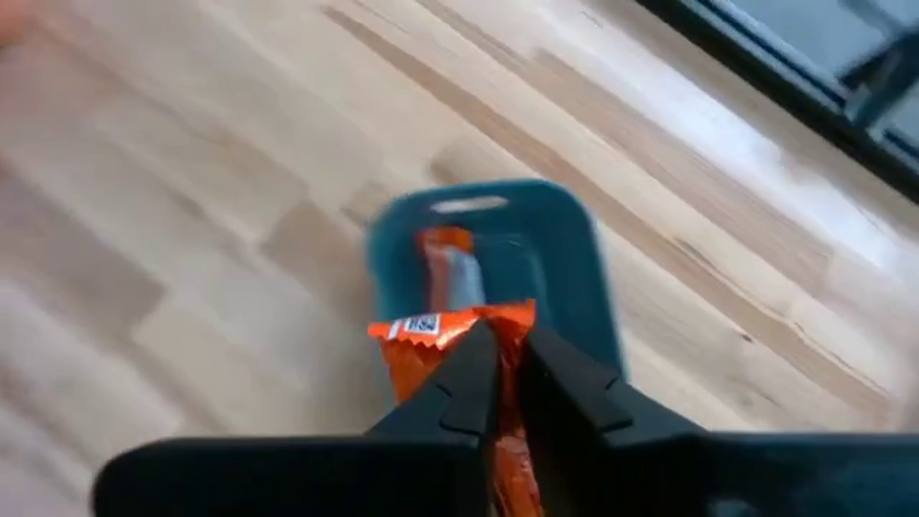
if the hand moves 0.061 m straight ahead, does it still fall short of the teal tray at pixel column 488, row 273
Yes

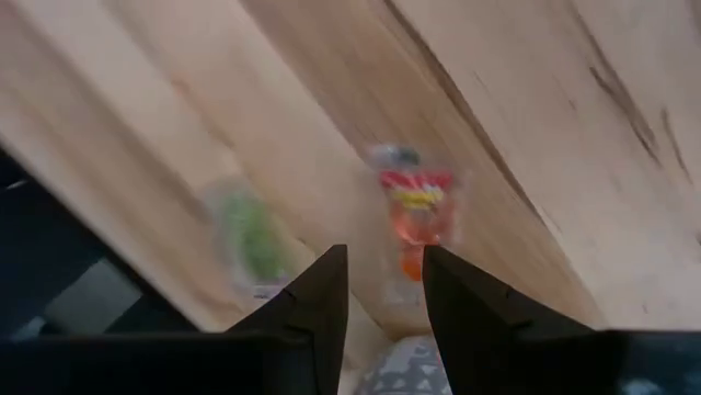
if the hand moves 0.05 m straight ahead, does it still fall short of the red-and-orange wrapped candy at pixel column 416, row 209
No

